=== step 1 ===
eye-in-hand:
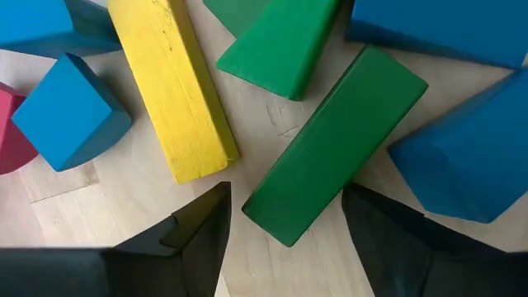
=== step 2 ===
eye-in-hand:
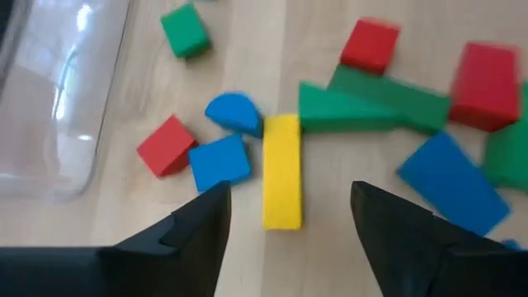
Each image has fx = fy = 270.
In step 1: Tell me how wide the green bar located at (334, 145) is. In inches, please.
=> 0.9 inches
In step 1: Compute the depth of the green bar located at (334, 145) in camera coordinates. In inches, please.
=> 3.4 inches
